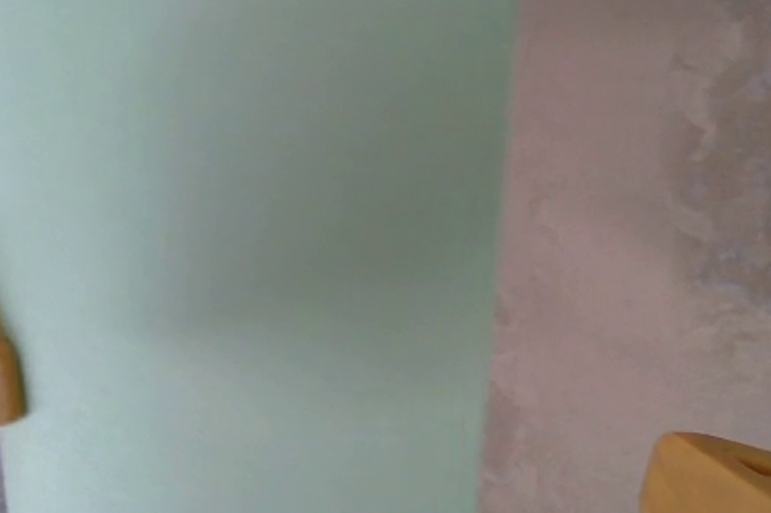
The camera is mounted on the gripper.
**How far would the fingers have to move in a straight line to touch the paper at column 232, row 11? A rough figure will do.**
6 centimeters.

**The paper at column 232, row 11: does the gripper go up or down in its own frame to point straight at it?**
Up.

